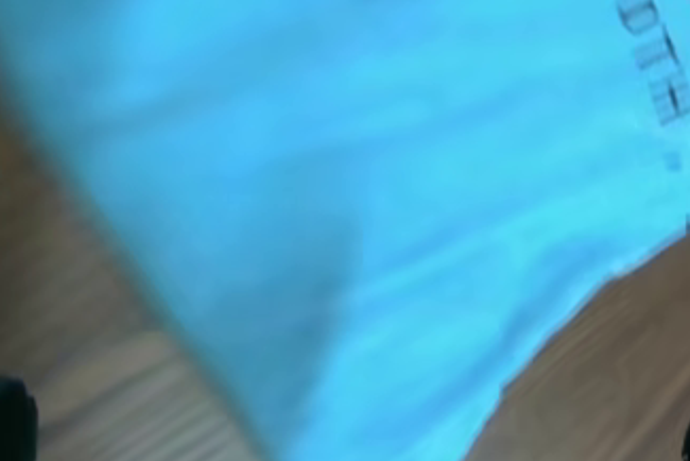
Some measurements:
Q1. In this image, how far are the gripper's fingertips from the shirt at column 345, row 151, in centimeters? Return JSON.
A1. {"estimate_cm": 10.9}

